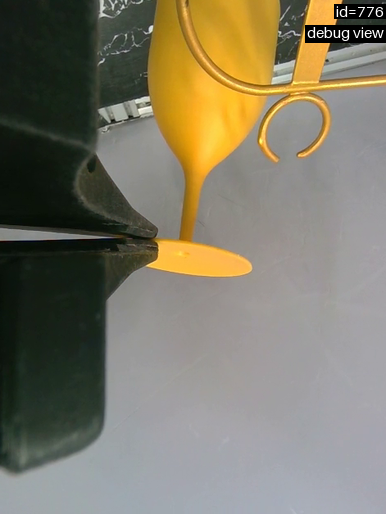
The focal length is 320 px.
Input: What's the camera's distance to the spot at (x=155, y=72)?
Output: ~18.2 cm
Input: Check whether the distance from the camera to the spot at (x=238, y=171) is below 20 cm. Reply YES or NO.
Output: NO
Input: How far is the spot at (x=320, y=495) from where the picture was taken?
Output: ~19.9 cm
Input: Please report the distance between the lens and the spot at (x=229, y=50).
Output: ~16.8 cm
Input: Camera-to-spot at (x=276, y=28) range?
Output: ~18.7 cm
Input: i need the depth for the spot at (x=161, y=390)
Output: ~25.9 cm
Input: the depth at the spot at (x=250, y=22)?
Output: ~17.1 cm
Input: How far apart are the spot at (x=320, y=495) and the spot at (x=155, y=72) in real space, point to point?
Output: ~27.4 cm
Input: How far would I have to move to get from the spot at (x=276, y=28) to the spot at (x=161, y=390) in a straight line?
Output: ~26.3 cm
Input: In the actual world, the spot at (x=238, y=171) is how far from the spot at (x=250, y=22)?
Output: ~23.2 cm
